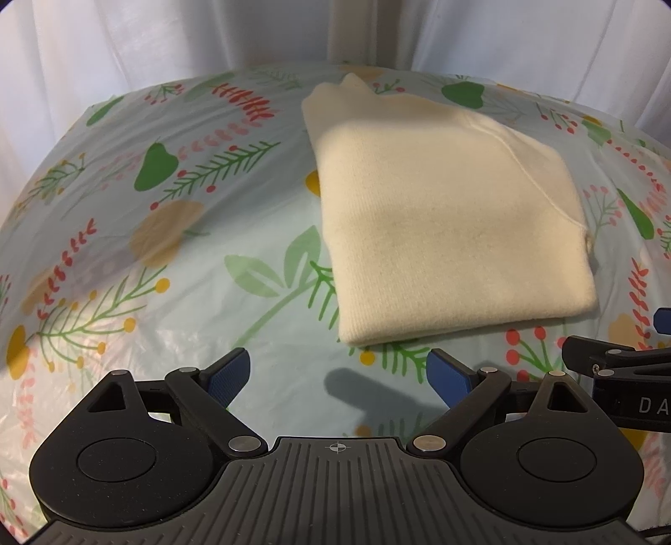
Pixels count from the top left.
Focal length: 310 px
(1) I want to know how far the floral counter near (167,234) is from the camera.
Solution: 25.1 centimetres.
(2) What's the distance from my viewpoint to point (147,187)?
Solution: 28.5 centimetres.
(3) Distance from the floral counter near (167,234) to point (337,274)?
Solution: 16.5 centimetres.
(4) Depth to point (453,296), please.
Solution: 18.1 centimetres.
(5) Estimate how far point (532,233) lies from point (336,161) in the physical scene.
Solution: 15.6 centimetres.
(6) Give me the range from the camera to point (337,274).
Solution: 19.7 centimetres.
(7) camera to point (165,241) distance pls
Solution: 24.7 centimetres.
